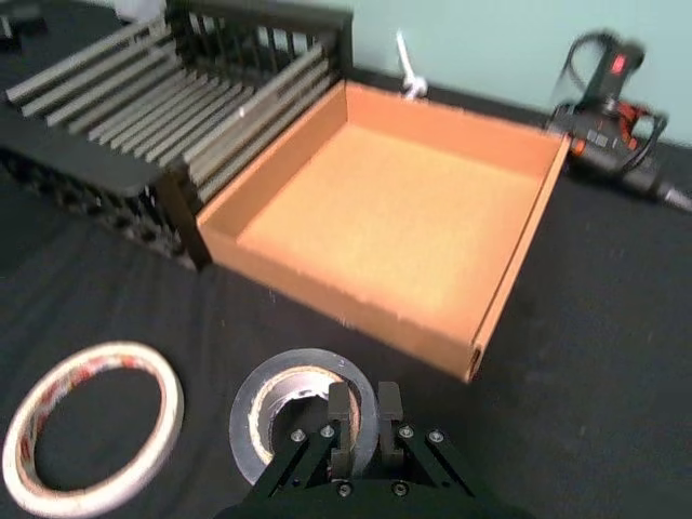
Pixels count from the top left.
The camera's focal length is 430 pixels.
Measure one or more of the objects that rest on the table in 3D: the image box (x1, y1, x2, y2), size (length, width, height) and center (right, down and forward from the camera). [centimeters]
brown cardboard box: [198, 83, 568, 381], [20.5, 20.1, 3.9], [3.4, -4.5, 31.7] cm

